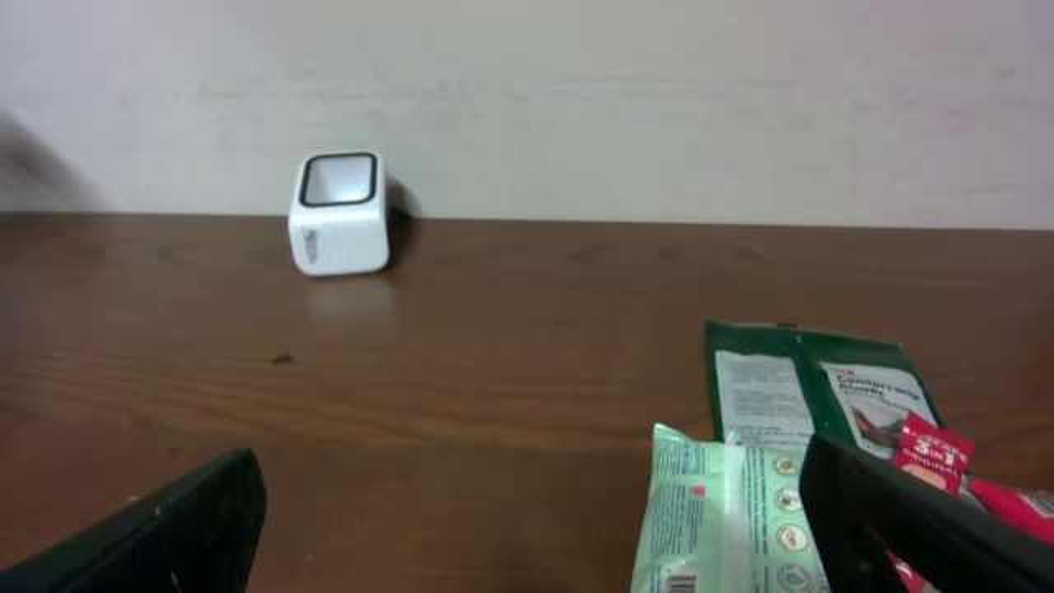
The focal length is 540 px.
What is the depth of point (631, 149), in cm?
56.3
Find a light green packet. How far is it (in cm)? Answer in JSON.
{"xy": [727, 536], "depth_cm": 24.0}
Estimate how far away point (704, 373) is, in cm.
37.6
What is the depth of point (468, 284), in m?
0.493
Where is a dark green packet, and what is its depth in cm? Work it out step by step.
Location: (802, 381)
Edges: (710, 381), (930, 399)
Apparent span = sqrt((930 - 710)^2 + (399 - 381)^2) = 221 px
Physical span: about 13.6 cm
Depth = focal length * physical span / apparent span = 540 * 13.6 / 221 = 33.2 cm
